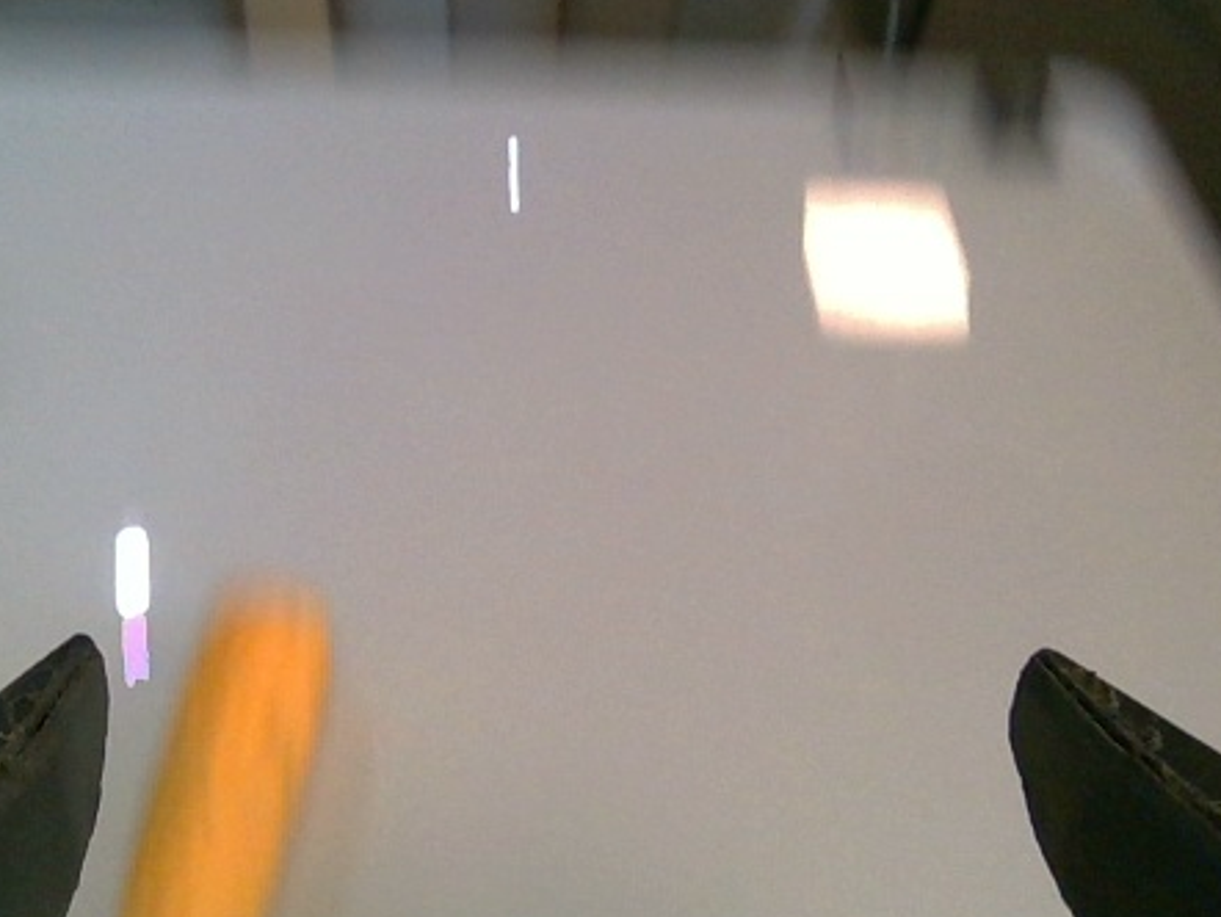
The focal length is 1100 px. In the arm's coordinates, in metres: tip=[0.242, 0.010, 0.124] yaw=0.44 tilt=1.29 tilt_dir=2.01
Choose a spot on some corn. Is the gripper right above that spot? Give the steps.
Corn: at (222, 821)
Going straight down, the gripper lands: below the image
Error right in the image ≈ -0.084 m
Error up in the image ≈ 0.096 m
Image right, in the arm's axes = (cos(yaw), sin(yaw)) = (cos(0.44), sin(0.44)) = (0.905, 0.426)
Image up, in the arm's axes = (-sin(yaw), cos(yaw)) = (-0.426, 0.905)
Move = error right × image right + error up × image up = -0.084 × (0.905, 0.426) + 0.096 × (-0.426, 0.905) = (-0.117, 0.051) m
New position = tip + move = (0.242, 0.010) + (-0.117, 0.051) = (0.125, 0.061) m
Distance to move = √((-0.117)² + 0.051²) = 0.128 m
Lined up (within 0.02 m)? 0.128 ≥ 0.02, so no
